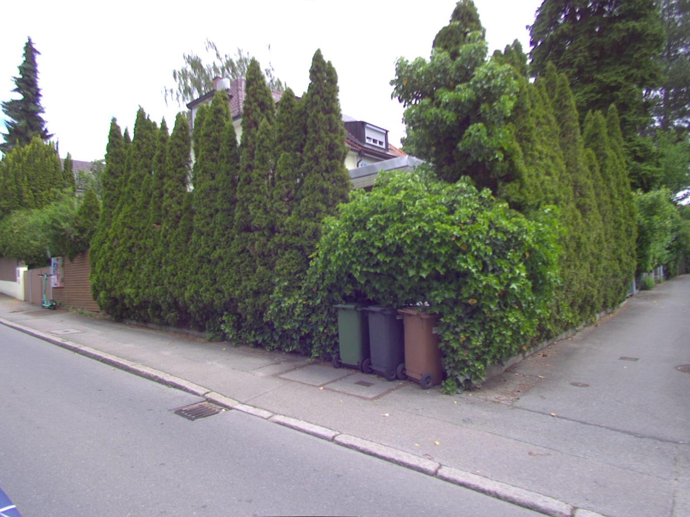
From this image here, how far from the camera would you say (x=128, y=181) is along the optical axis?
10.4 m

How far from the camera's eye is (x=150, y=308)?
1005 centimetres

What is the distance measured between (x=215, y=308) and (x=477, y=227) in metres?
5.03

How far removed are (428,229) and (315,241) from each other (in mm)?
1995

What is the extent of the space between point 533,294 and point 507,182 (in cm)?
145

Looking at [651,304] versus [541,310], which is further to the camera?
[651,304]

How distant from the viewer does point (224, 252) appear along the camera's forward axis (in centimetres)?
753

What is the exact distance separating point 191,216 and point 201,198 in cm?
69

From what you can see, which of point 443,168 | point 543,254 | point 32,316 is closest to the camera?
point 543,254

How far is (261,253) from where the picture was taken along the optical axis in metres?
7.00

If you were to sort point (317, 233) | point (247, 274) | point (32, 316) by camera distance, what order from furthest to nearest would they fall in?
point (32, 316), point (247, 274), point (317, 233)

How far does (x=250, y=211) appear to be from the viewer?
23.1 ft

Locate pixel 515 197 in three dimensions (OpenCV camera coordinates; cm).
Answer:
(208, -73, 542)

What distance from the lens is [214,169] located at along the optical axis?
8.11 m

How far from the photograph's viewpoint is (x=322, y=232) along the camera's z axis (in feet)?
20.8

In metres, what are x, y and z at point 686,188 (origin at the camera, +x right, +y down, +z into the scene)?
(17.15, -3.45, 23.01)

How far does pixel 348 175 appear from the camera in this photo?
22.0ft

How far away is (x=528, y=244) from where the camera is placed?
16.6 ft

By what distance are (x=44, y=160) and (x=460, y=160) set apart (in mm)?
19351

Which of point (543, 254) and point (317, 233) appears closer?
point (543, 254)

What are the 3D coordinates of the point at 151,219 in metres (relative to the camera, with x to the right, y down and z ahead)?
(-4.35, -0.86, 9.37)

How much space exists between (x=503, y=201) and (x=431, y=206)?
0.98 m

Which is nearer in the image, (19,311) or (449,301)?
(449,301)
